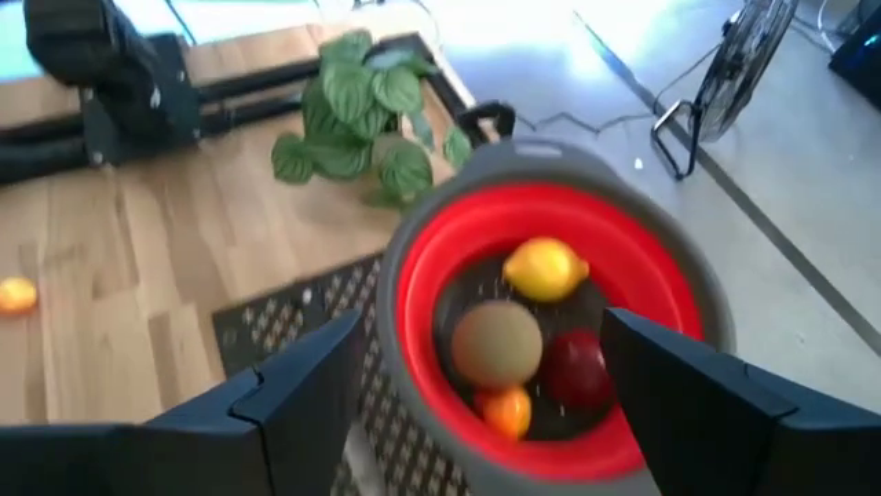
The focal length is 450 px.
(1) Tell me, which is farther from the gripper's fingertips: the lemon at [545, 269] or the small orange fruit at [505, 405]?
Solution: The lemon.
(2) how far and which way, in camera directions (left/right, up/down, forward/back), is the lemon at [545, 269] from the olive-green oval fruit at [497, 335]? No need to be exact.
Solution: 4 centimetres to the right, 3 centimetres up, 5 centimetres forward.
